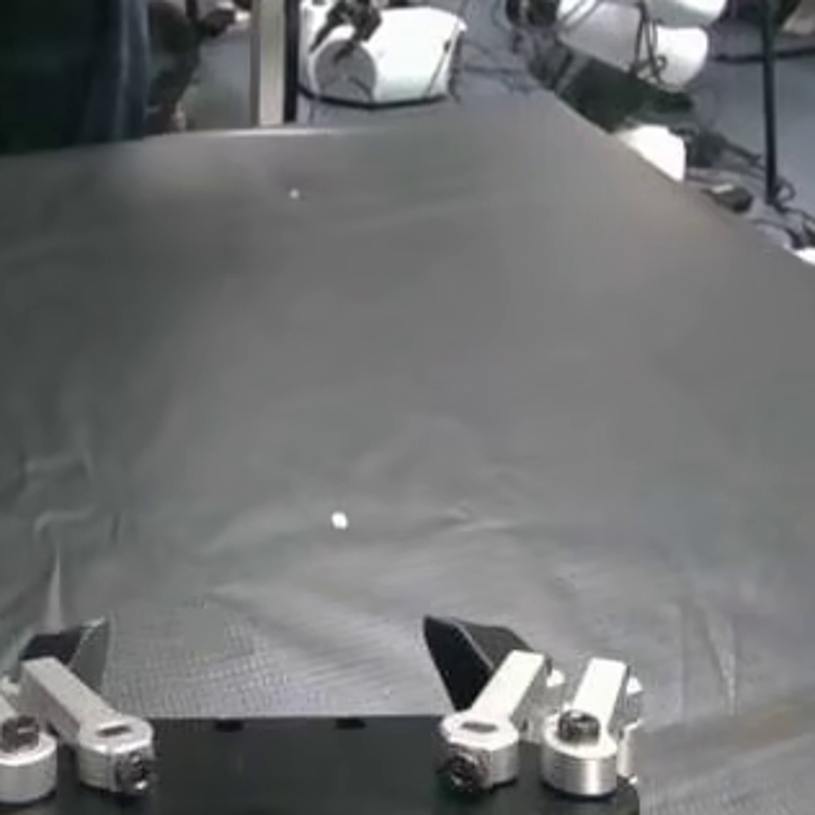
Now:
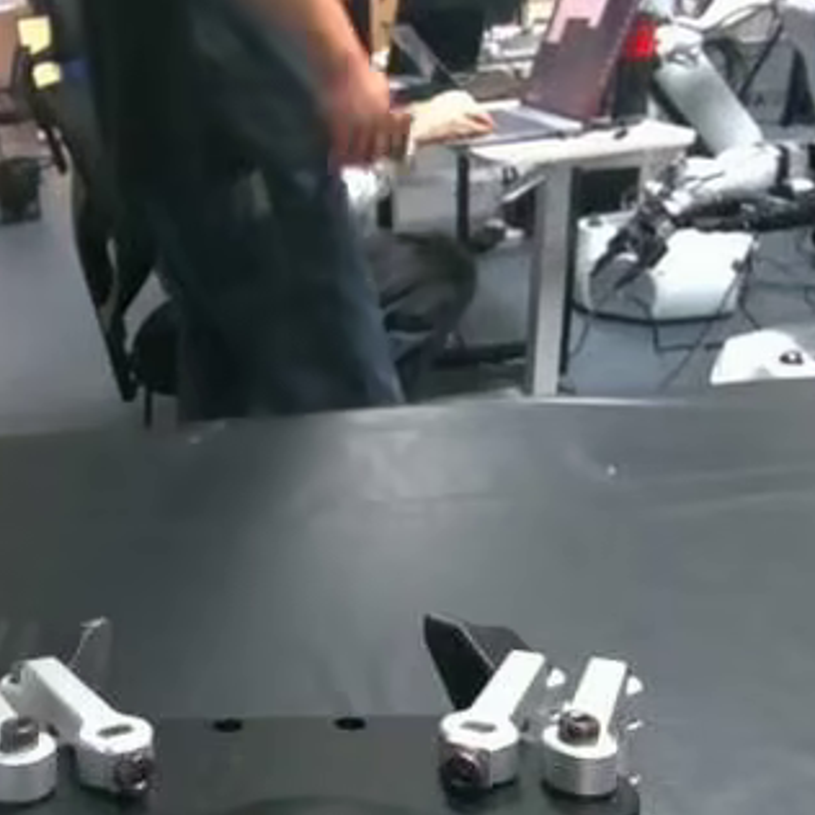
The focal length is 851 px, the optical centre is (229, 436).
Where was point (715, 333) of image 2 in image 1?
[427, 116]
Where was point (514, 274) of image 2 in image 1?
[242, 58]
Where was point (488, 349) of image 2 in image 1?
hidden
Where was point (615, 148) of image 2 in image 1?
out of view
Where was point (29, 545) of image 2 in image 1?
out of view
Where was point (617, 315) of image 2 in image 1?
[341, 99]
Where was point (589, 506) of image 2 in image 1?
[275, 226]
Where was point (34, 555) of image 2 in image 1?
out of view
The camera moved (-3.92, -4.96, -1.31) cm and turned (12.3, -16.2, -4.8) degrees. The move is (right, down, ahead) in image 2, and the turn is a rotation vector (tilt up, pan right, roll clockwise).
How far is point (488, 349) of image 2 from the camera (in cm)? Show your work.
Same point in image 1: hidden, so can't triangulate
Depth ≈ 251.1 cm
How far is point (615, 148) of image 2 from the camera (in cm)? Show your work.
Same point in image 1: out of view, so can't triangulate
Depth ≈ 137.9 cm
